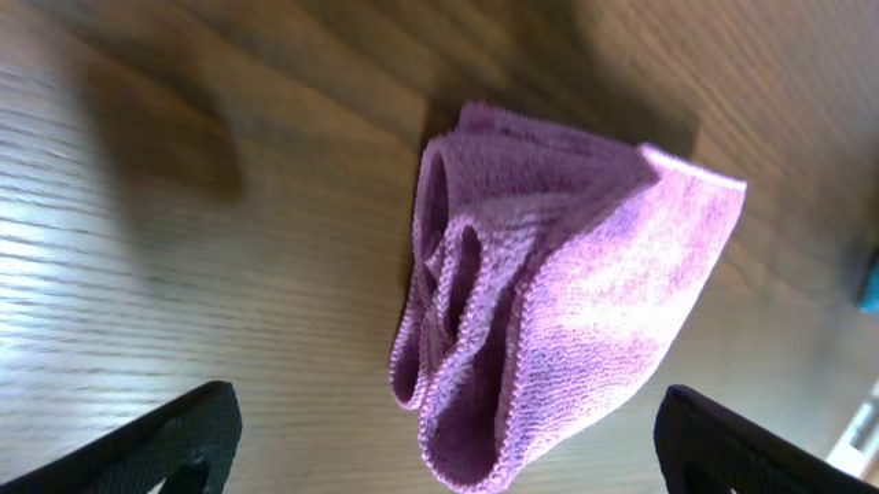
Is the purple cloth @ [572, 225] on the gripper's right or left side? right
Self-check: in my camera frame, up or down to aim at the purple cloth? up
Tell me how much farther the gripper must advance to line up with the purple cloth. Answer in centimetres. 4.3
